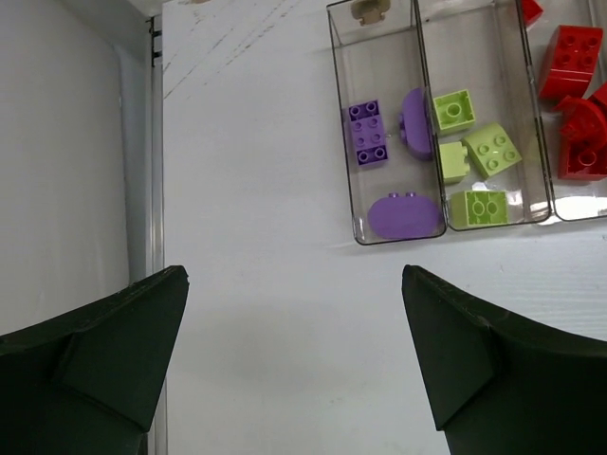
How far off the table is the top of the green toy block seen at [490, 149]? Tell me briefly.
Its top is 27 millimeters up.
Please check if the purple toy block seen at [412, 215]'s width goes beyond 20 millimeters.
Yes
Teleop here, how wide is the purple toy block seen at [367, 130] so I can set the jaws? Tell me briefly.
33 millimeters, roughly.
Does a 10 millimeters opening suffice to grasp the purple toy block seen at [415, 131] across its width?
No
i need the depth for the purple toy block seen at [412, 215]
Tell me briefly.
Estimated at 334 millimeters.
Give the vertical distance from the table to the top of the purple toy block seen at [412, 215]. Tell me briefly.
Its top is 39 millimeters up.
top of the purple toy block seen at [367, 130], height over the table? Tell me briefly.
It reaches 27 millimeters.
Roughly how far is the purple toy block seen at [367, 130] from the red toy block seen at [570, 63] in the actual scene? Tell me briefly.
Looks like 174 millimeters.
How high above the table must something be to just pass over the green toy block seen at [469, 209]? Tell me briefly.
Its top is 37 millimeters up.
